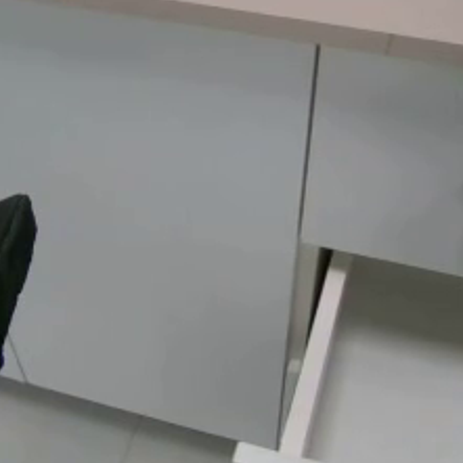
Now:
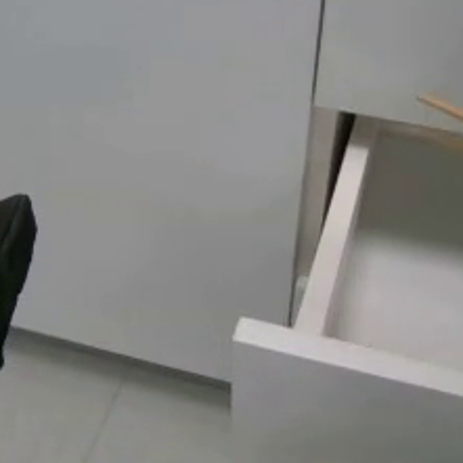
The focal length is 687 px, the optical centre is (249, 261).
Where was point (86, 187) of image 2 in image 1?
[108, 289]
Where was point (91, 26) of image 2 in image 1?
[116, 176]
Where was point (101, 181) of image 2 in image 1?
[121, 285]
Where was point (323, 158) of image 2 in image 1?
[309, 278]
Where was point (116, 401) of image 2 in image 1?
[129, 450]
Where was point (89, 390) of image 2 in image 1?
[105, 440]
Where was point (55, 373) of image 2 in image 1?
[75, 425]
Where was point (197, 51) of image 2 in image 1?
[204, 199]
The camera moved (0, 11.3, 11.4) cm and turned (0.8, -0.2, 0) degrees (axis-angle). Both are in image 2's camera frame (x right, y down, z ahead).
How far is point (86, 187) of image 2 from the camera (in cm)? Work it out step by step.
Same point in image 1: (108, 289)
Lens distortion: small
With the camera's turn undone = (108, 289) rotated by (-0.8, 0.2, 0) degrees = (110, 299)
Disparity in y = 299 - 187 = 112 px
Pixels from centre = 299 - 261 = 38 px
Depth = (focal length × move down - pixels from centre × move ahead) / disparity = (687 × 11.3 - 38 × 11.4) / 112 = (7763.1 - 433.2) / 112 = 7329.9 / 112 = 65.4 cm
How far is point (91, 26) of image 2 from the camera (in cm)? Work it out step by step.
Same point in image 1: (116, 176)
Lens distortion: small
With the camera's turn undone = (116, 176) rotated by (-0.8, 0.2, 0) degrees = (119, 186)
Disparity in y = 186 - 26 = 160 px
Pixels from centre = 186 - 261 = -75 px
Depth = (focal length × move down - pixels from centre × move ahead) / disparity = (687 × 11.3 - (-75) × 11.4) / 160 = (7763.1 - (-855)) / 160 = 8618.1 / 160 = 53.9 cm
